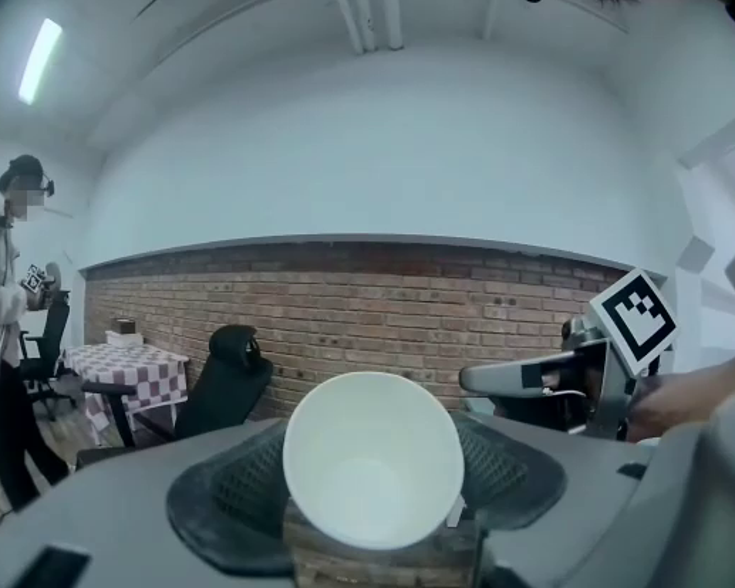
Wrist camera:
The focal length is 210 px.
depth order the surface at (560, 271) vs the surface at (438, 409) - farther = surface at (560, 271)
sensor-to-surface at (408, 354) distance (centimeters) = 90.4
the surface at (361, 209) distance to camera (centimeters) = 86.1
est. distance the surface at (357, 290) to the surface at (361, 209) (centimeters) = 35.0
the surface at (516, 382) range from camera (centimeters) = 14.5
the surface at (438, 409) to the surface at (560, 271) straight line (centimeters) = 118.2
